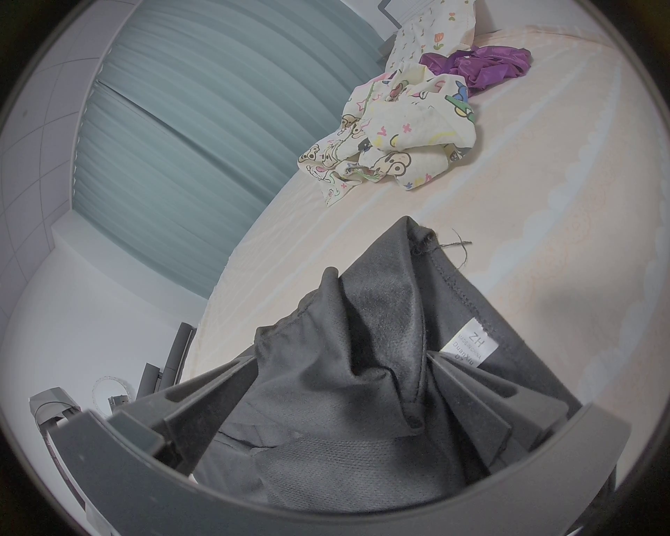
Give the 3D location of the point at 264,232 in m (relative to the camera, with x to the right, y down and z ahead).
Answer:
(-0.263, -0.136, 0.645)

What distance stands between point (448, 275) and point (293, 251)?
0.25m

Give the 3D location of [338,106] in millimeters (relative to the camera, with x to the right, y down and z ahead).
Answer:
(29, -1187, 1053)

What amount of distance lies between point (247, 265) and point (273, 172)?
109.2 cm

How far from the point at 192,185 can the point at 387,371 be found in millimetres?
1885

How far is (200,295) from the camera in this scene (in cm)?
210.4

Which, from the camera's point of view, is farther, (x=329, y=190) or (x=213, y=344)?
(x=213, y=344)

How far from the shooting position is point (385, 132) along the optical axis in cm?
13.4

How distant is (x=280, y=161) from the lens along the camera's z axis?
1.26 m

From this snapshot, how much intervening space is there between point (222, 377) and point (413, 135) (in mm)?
196

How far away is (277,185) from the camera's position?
1.39 meters

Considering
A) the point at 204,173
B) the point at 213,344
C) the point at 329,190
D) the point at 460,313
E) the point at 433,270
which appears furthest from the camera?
the point at 204,173

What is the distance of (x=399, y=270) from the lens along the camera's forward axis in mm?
103

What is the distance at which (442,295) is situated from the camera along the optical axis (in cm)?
9.5

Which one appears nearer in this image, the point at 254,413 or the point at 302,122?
the point at 254,413

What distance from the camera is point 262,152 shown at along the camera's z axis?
1.20 m

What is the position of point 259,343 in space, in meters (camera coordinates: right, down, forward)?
(-0.086, 0.085, 0.188)

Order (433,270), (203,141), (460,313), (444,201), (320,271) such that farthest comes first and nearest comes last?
(203,141) > (320,271) > (444,201) > (433,270) > (460,313)

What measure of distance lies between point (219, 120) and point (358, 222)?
1.57 meters

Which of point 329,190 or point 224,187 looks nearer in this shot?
point 329,190

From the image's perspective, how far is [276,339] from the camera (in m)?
0.18

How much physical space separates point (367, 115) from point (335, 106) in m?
1.29

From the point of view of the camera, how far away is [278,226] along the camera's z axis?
1.654 ft
